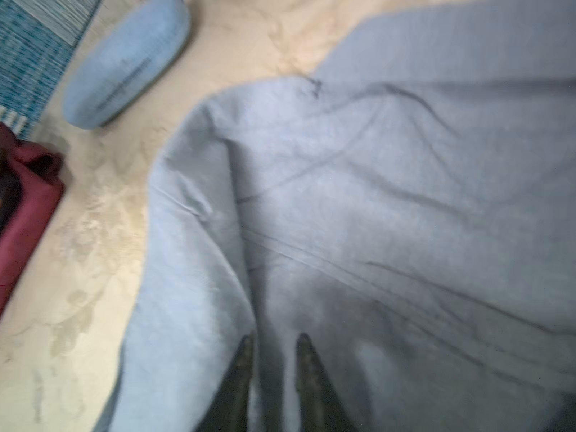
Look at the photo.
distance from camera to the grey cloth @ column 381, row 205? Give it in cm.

10.7

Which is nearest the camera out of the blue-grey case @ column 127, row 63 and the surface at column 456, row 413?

surface at column 456, row 413

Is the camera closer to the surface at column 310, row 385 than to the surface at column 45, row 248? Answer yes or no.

Yes.

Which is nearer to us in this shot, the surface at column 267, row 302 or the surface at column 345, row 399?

surface at column 345, row 399

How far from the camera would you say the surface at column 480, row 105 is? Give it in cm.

10.3

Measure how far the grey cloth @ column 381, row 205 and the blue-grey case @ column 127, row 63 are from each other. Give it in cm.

23.2

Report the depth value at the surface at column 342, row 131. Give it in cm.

12.4

